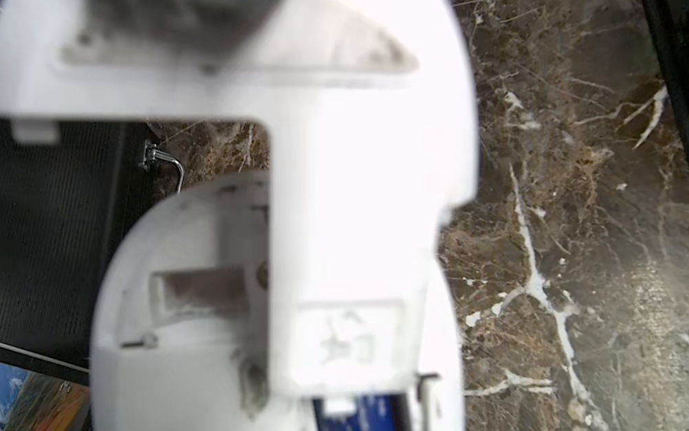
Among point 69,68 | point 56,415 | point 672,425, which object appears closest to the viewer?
point 69,68

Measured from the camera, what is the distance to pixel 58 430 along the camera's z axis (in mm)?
347

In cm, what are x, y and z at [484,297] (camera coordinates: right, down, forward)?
(10.5, 6.0, 36.9)

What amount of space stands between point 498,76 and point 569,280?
18.9cm

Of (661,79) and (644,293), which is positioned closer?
(644,293)

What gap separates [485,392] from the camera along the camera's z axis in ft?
1.11

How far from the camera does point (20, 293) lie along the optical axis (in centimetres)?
38.8

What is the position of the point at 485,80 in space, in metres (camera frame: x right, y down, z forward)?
(0.125, -0.113, 0.457)

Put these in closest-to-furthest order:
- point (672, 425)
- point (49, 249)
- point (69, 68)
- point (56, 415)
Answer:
point (69, 68) < point (672, 425) < point (56, 415) < point (49, 249)

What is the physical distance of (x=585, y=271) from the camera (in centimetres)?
36.3

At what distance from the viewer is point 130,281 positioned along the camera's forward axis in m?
0.07

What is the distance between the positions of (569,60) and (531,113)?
0.192ft

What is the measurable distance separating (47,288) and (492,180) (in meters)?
0.40

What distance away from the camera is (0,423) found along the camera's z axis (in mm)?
313

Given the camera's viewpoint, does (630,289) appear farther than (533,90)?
No

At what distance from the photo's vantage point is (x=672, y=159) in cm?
38.8

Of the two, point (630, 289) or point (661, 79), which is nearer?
point (630, 289)

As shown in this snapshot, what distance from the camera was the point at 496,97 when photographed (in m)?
0.45

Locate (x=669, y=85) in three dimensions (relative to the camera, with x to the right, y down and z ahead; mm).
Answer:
(255, -93, 414)

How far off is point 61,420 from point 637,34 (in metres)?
0.58

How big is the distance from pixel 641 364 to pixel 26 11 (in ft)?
1.25

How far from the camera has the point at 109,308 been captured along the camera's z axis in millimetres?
66

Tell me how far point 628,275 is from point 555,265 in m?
0.05
